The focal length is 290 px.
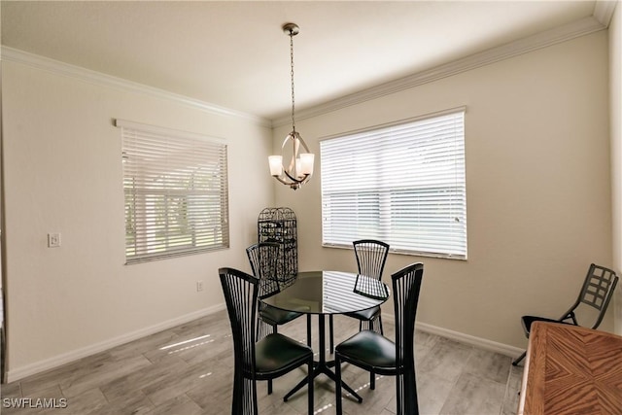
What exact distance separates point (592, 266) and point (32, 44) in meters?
4.81

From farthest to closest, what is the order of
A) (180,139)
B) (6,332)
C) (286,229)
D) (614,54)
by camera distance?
1. (286,229)
2. (180,139)
3. (6,332)
4. (614,54)

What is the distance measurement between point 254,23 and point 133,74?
5.25 feet

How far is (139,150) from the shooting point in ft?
10.7

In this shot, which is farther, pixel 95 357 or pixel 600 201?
pixel 95 357

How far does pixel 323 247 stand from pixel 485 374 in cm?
233

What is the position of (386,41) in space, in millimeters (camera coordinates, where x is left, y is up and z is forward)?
(-654, 1443, 2482)

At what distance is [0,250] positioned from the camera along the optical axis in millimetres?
2430

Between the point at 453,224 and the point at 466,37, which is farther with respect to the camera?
the point at 453,224

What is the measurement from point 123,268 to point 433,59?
3.91 meters

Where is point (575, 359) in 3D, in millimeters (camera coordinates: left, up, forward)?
(-883, -506, 954)

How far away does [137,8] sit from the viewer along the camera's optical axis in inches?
78.8

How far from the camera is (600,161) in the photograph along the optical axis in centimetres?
226

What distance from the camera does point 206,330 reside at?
333 cm

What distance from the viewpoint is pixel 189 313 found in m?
3.66

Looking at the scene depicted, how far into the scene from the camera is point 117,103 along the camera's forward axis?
10.1ft

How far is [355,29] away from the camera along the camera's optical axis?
7.58 ft

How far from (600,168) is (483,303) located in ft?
4.88

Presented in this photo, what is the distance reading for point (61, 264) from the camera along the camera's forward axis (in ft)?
8.93

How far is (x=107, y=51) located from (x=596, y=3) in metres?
3.89

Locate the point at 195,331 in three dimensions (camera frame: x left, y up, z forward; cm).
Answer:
(133, -144, 330)

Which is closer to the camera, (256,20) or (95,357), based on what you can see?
(256,20)

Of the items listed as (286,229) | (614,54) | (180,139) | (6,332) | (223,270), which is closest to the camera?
(223,270)
